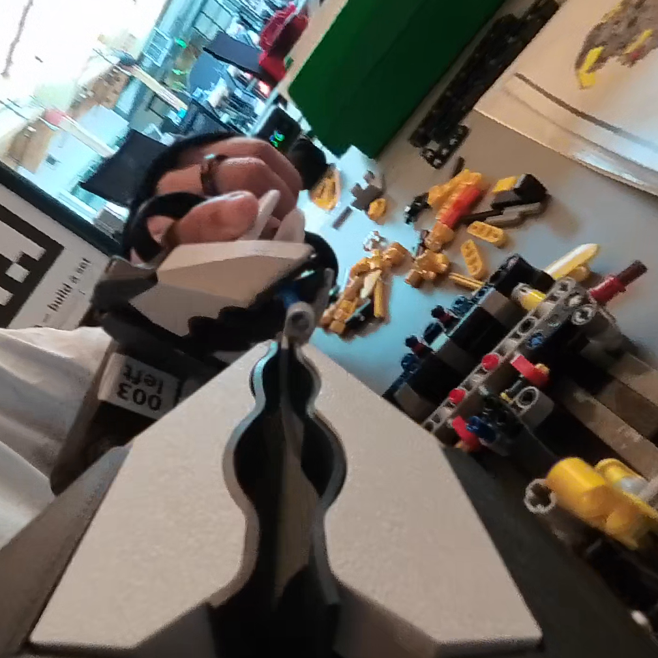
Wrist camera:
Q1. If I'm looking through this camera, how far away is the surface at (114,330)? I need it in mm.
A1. 251 mm

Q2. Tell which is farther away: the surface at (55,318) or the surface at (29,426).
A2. the surface at (55,318)

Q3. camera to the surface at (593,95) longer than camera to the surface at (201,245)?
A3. yes

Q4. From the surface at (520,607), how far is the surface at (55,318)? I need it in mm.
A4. 724 mm

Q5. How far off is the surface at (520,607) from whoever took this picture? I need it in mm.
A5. 65 mm

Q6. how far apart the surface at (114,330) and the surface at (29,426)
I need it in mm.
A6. 241 mm

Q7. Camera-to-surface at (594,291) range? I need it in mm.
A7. 181 mm

